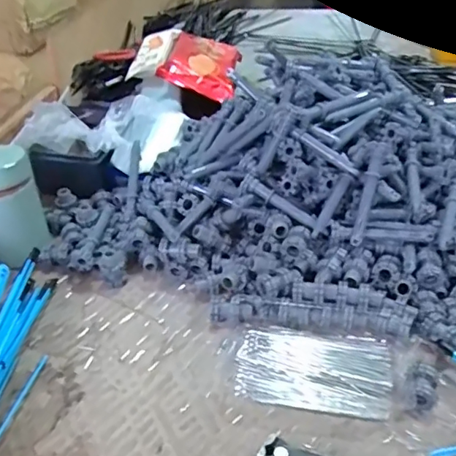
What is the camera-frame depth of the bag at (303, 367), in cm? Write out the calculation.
Opposite edges: (234, 363), (393, 381)
True size across the line of sight ≈ 13.3 cm
Apparent size = sqrt((393 - 234)^2 + (381 - 363)^2) = 160 px
Focal length ≈ 530 px
Depth = focal length * true size / apparent size = 530 * 13.3 / 160 = 44.1 cm
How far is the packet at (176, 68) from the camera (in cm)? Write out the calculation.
Opposite edges: (130, 65), (234, 92)
True size across the line of sight ≈ 16.4 cm
Apparent size = sqrt((234 - 130)^2 + (92 - 65)^2) = 107 px
Depth = focal length * true size / apparent size = 530 * 16.4 / 107 = 81.2 cm
